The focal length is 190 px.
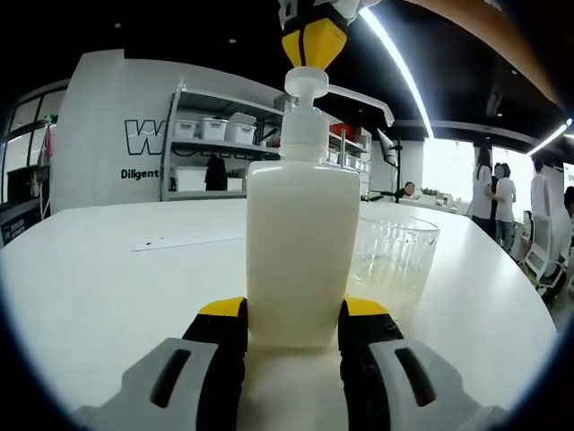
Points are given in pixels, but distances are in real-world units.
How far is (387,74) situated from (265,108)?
7.230ft

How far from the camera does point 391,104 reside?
3.256 meters

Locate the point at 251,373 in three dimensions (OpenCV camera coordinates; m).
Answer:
(-0.023, 0.092, 0.083)

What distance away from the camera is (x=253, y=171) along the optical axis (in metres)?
0.089

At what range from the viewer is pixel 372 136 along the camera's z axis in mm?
4797

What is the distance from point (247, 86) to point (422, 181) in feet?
16.362

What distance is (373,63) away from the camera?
6.577 ft

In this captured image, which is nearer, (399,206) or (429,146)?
(399,206)

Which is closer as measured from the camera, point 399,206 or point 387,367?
point 387,367

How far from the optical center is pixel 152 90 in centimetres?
152.3

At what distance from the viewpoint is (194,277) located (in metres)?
0.186

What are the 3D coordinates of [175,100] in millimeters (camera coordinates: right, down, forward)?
(-1145, -1158, 1359)

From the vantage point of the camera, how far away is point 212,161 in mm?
2161

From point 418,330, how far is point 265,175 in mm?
165

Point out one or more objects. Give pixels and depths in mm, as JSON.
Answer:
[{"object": "bottle", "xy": [303, 247], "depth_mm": 90}, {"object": "pump", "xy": [306, 85], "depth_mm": 97}, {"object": "cup", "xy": [393, 260], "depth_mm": 114}]

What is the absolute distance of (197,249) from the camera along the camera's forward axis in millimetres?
267

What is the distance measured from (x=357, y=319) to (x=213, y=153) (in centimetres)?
265.9

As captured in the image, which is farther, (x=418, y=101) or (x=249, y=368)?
(x=418, y=101)
